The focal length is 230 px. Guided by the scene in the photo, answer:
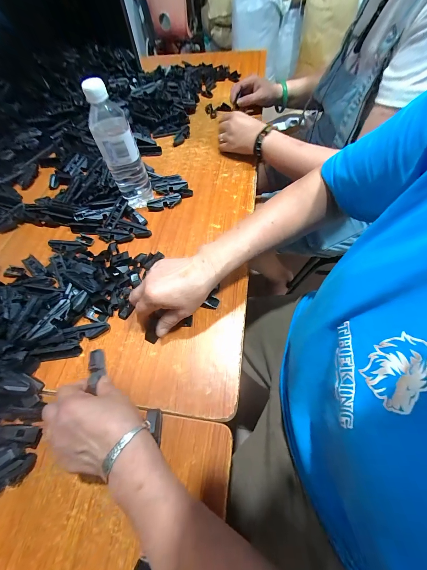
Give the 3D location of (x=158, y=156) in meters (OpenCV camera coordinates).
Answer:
(-0.142, -0.333, 0.606)

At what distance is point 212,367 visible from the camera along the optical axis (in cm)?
33.8

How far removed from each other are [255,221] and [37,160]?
0.64 m

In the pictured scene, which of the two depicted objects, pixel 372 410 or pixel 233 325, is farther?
pixel 233 325

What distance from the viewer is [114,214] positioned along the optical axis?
1.575 feet

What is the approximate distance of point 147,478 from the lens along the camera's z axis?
0.21 metres

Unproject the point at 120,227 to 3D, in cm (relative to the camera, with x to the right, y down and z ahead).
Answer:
(-19.0, -11.8, 47.9)

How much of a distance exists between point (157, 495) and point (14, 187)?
72.6 cm

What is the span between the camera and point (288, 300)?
18.96 inches

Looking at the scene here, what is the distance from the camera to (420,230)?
0.19 m

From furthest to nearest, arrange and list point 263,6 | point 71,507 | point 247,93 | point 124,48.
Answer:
point 263,6
point 124,48
point 247,93
point 71,507

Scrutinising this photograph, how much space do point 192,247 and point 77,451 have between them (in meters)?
0.34

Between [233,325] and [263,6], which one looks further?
[263,6]

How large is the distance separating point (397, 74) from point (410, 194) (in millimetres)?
287

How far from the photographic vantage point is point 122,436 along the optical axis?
0.775 ft

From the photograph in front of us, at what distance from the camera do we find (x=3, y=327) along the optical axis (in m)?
0.35

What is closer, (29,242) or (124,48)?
(29,242)

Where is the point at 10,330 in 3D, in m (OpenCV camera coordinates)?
(-0.305, 0.068, 0.352)

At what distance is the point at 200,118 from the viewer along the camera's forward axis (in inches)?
26.92

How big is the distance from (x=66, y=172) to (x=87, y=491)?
646mm

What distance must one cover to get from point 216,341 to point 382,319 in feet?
0.71

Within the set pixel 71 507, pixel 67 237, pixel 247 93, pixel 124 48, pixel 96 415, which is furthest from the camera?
pixel 124 48

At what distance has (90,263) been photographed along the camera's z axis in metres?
0.43
